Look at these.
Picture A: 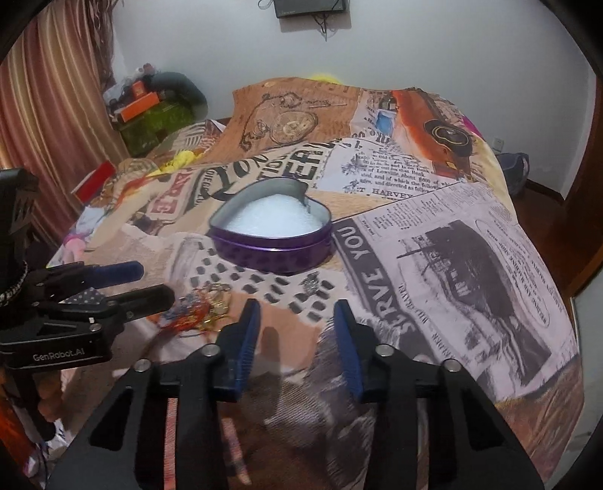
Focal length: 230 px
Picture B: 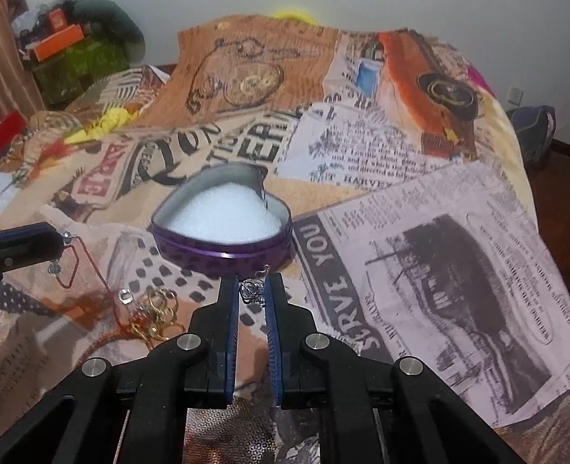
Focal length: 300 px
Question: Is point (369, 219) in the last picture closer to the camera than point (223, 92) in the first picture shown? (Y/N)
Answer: Y

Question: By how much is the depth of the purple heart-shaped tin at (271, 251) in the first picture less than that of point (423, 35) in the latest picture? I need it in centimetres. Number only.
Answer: 44.1

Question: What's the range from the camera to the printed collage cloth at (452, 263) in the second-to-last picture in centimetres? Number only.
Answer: 16.3

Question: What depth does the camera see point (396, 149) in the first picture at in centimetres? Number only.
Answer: 38.4

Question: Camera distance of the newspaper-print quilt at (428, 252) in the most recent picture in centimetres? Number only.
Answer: 21.7

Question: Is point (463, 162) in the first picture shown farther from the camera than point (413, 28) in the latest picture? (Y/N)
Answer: N

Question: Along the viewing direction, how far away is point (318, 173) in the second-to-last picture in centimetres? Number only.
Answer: 28.6

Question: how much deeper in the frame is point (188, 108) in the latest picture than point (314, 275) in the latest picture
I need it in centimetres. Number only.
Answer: 35.3

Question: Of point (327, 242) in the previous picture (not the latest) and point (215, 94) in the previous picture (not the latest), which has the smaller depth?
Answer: point (327, 242) in the previous picture (not the latest)

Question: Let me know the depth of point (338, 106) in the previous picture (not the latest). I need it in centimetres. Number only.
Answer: 52.9

